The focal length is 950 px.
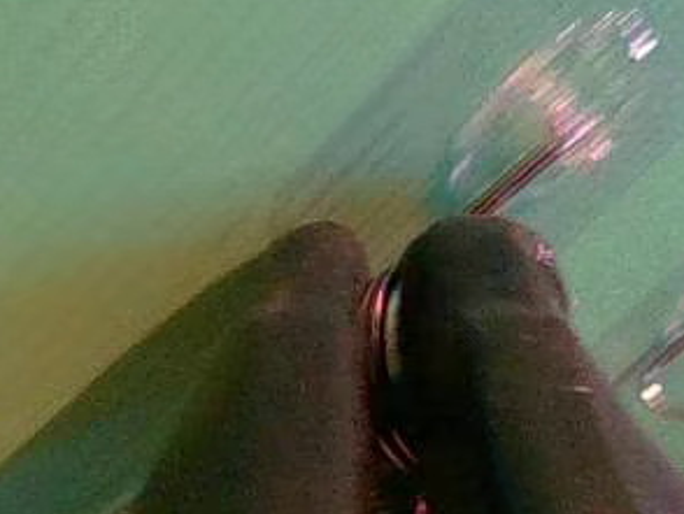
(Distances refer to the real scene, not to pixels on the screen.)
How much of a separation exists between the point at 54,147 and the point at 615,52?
0.063m

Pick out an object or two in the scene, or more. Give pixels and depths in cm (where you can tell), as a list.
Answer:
- hook (571,98): 10.8 cm
- metal ring (382,329)

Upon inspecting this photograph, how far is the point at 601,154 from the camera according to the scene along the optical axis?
0.380 feet

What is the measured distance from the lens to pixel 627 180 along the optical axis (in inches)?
4.77

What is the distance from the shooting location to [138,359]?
0.334 ft

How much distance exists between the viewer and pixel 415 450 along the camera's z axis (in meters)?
0.085

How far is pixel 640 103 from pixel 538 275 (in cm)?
3.6

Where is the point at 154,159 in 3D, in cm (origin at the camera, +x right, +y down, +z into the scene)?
(-1.7, -0.9, 8.6)

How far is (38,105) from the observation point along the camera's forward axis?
0.077 m

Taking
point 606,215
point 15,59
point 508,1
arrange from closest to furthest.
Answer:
point 15,59, point 508,1, point 606,215

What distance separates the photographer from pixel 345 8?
85 millimetres

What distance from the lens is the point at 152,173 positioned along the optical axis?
8.7 centimetres

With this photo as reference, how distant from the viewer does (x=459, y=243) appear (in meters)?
0.092

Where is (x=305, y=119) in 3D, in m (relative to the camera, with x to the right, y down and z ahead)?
(-0.004, -0.013, 0.092)

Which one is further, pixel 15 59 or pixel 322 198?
pixel 322 198

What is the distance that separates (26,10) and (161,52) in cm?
1.2
